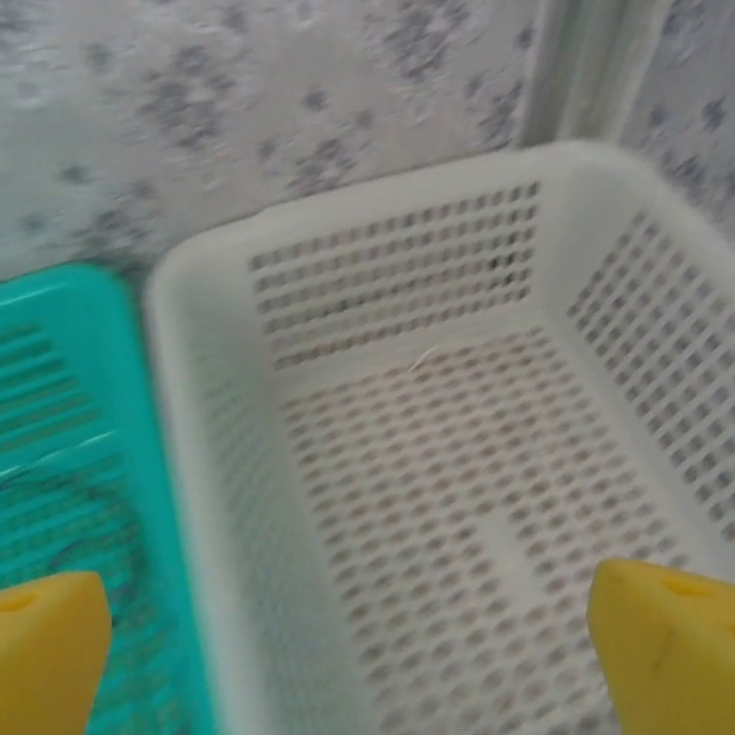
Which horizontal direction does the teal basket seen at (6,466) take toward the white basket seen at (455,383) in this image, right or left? right
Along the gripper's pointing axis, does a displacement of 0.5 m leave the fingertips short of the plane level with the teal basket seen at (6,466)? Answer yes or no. no
